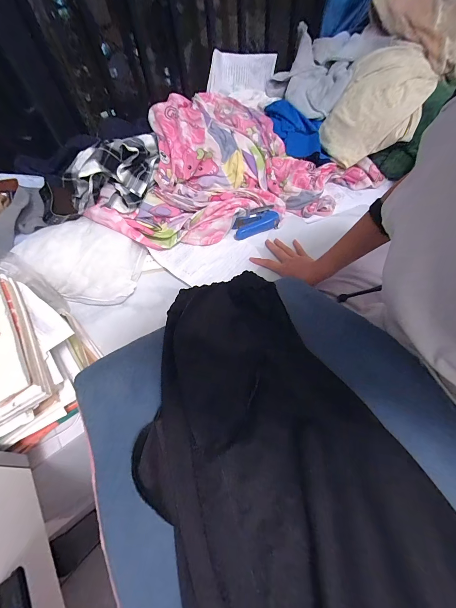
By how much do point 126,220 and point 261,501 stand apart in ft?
1.920

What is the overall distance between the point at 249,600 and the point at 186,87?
1.062 m

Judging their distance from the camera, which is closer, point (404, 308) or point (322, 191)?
point (404, 308)

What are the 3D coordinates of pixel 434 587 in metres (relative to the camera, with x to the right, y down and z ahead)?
(0.164, 0.225, 0.212)

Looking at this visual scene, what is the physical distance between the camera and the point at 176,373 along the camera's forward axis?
321 mm

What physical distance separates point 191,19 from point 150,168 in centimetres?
45.2

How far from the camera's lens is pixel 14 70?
0.564 metres

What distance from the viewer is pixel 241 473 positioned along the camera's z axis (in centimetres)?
26.4

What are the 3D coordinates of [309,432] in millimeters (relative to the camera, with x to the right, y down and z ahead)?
(82, 130, 270)

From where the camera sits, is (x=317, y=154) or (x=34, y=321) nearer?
(x=34, y=321)

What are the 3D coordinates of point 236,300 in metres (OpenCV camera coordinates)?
(0.011, -0.004, 0.368)

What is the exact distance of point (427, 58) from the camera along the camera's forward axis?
0.713 metres

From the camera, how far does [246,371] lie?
12.25 inches

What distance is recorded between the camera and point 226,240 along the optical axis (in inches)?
27.34

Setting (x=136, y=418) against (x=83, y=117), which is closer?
(x=136, y=418)

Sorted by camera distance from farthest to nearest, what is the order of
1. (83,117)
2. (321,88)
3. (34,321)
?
(321,88) → (83,117) → (34,321)

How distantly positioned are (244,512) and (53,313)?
0.377m

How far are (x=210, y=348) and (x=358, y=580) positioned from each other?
0.793 ft

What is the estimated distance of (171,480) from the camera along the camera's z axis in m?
0.270

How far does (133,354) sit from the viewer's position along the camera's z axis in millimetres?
400

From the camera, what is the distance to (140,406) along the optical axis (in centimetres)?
34.3

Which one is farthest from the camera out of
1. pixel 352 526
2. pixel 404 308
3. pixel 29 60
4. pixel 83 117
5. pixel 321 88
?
pixel 321 88

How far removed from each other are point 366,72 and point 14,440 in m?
1.124
